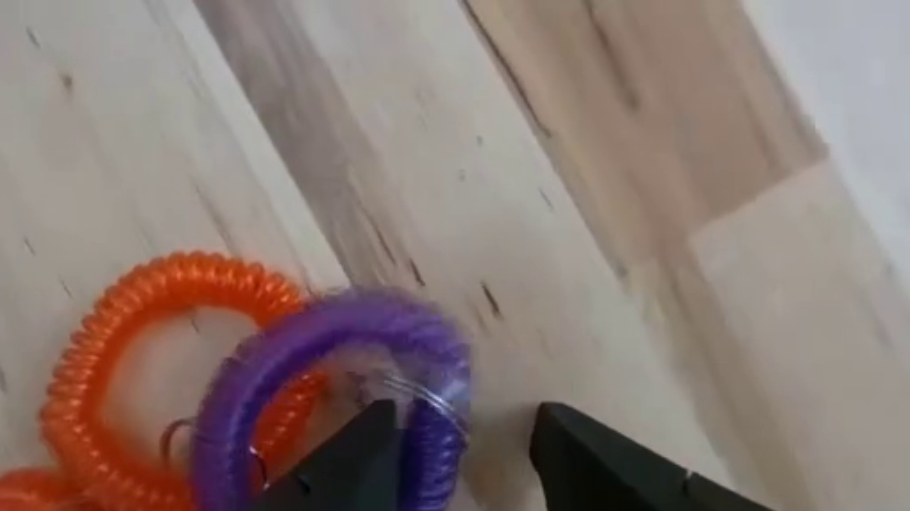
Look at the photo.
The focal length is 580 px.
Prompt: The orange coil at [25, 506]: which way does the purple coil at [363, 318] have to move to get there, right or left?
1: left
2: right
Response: 1

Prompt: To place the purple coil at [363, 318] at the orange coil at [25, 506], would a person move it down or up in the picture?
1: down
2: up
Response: 1

